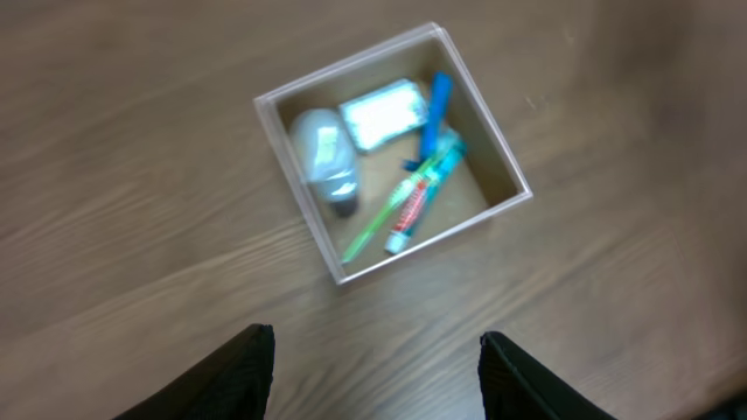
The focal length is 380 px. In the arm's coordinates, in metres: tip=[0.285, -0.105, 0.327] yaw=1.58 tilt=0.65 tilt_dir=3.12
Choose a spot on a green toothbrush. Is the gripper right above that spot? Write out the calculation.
Green toothbrush: pixel (372, 231)
Spot straight below the gripper: (365, 299)
Offset right in the picture ≈ 0.008 m
Offset up in the picture ≈ 0.077 m
Picture right, in the arm's axes = (cos(yaw), sin(yaw)) = (cos(1.58), sin(1.58)) = (-0.009, 1.000)
Picture up, in the arm's axes = (-sin(yaw), cos(yaw)) = (-1.000, -0.009)
Move = offset right × picture right + offset up × picture up = 0.008 × (-0.009, 1.000) + 0.077 × (-1.000, -0.009) = (-0.077, 0.007) m
New position = tip + move = (0.285, -0.105) + (-0.077, 0.007) = (0.208, -0.098) m
Length of the move = √((-0.077)² + 0.007²) = 0.077 m
Lined up (within 0.02 m)? 0.077 ≥ 0.02, so no
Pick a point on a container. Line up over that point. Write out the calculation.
Container: pixel (292, 175)
Spot straight below the gripper: (365, 299)
Offset right in the picture ≈ -0.069 m
Offset up in the picture ≈ 0.115 m
Picture right, in the arm's axes = (cos(yaw), sin(yaw)) = (cos(1.58), sin(1.58)) = (-0.009, 1.000)
Picture up, in the arm's axes = (-sin(yaw), cos(yaw)) = (-1.000, -0.009)
Move = offset right × picture right + offset up × picture up = -0.069 × (-0.009, 1.000) + 0.115 × (-1.000, -0.009) = (-0.114, -0.070) m
New position = tip + move = (0.285, -0.105) + (-0.114, -0.070) = (0.171, -0.175) m
Length of the move = √((-0.114)² + (-0.070)²) = 0.134 m
Lined up before moving (within 0.02 m)? 0.134 ≥ 0.02, so no
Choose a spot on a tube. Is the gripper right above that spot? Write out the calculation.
Tube: pixel (417, 201)
Spot straight below the gripper: (365, 299)
Offset right in the picture ≈ 0.056 m
Offset up in the picture ≈ 0.107 m
Picture right, in the arm's axes = (cos(yaw), sin(yaw)) = (cos(1.58), sin(1.58)) = (-0.009, 1.000)
Picture up, in the arm's axes = (-sin(yaw), cos(yaw)) = (-1.000, -0.009)
Move = offset right × picture right + offset up × picture up = 0.056 × (-0.009, 1.000) + 0.107 × (-1.000, -0.009) = (-0.108, 0.055) m
New position = tip + move = (0.285, -0.105) + (-0.108, 0.055) = (0.177, -0.050) m
Length of the move = √((-0.108)² + 0.055²) = 0.121 m
Lined up (within 0.02 m)? 0.121 ≥ 0.02, so no
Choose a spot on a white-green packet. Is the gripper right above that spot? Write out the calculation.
White-green packet: pixel (383, 114)
Spot straight below the gripper: (365, 299)
Offset right in the picture ≈ 0.018 m
Offset up in the picture ≈ 0.207 m
Picture right, in the arm's axes = (cos(yaw), sin(yaw)) = (cos(1.58), sin(1.58)) = (-0.009, 1.000)
Picture up, in the arm's axes = (-sin(yaw), cos(yaw)) = (-1.000, -0.009)
Move = offset right × picture right + offset up × picture up = 0.018 × (-0.009, 1.000) + 0.207 × (-1.000, -0.009) = (-0.207, 0.016) m
New position = tip + move = (0.285, -0.105) + (-0.207, 0.016) = (0.078, -0.089) m
Length of the move = √((-0.207)² + 0.016²) = 0.208 m
Lined up (within 0.02 m)? 0.208 ≥ 0.02, so no
